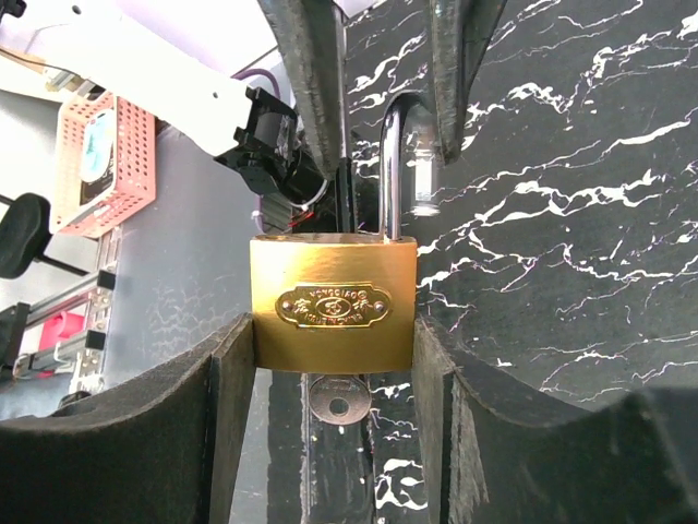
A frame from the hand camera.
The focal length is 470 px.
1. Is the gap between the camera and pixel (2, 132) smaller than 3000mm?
yep
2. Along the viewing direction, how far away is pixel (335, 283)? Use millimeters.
134mm
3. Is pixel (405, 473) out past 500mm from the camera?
nope
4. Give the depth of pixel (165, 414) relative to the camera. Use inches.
3in
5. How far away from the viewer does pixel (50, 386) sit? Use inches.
33in
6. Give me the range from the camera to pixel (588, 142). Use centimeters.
40cm
